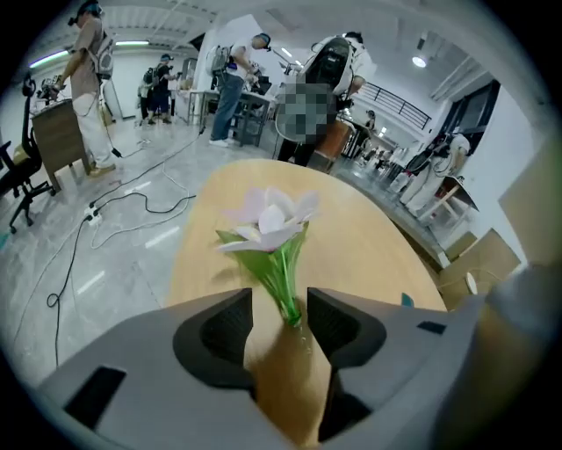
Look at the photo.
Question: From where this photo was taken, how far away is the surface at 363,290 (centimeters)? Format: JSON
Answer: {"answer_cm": 14}

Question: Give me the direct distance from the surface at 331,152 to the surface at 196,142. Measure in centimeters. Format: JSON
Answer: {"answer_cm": 176}

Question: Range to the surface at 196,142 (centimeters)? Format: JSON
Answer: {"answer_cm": 151}

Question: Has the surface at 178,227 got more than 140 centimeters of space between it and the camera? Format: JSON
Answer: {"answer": false}

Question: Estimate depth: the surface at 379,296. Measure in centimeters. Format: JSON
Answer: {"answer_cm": 14}

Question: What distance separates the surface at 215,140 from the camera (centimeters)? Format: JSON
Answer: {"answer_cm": 160}

